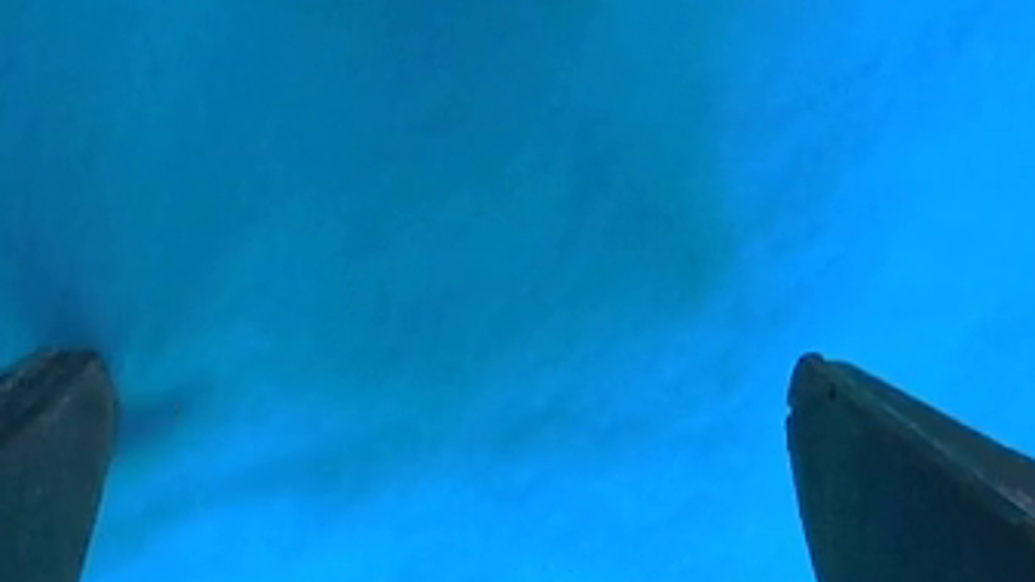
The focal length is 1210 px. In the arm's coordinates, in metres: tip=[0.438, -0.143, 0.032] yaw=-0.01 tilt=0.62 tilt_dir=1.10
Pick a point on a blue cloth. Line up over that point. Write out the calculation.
Blue cloth: pixel (457, 75)
Going straight down, the gripper lands at: (415, 342)
Error right in the picture ~ 0.006 m
Error up in the picture ~ 0.036 m
Picture right, in the arm's axes = (cos(yaw), sin(yaw)) = (cos(-0.01), sin(-0.01)) = (1.000, -0.010)
Picture up, in the arm's axes = (-sin(yaw), cos(yaw)) = (0.010, 1.000)
Move = error right * picture right + error up * picture up = 0.006 * (1.000, -0.010) + 0.036 * (0.010, 1.000) = (0.006, 0.036) m
New position = tip + move = (0.438, -0.143) + (0.006, 0.036) = (0.444, -0.107) m
Length of the move = sqrt(0.006**2 + 0.036**2) = 0.036 m
Lined up before the move (within 0.02 m)? 0.036 >= 0.02, so no
